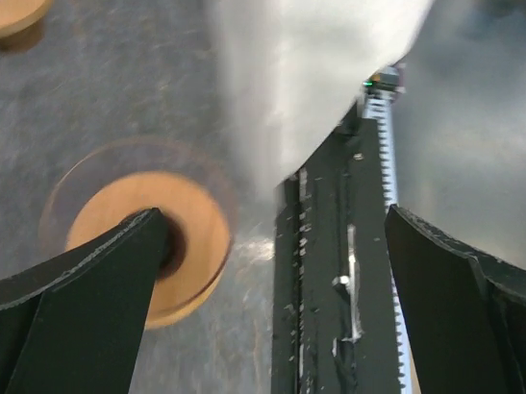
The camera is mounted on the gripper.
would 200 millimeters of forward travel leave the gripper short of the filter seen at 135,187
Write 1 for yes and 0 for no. 0
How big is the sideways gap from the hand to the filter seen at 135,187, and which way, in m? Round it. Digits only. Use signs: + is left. +0.11
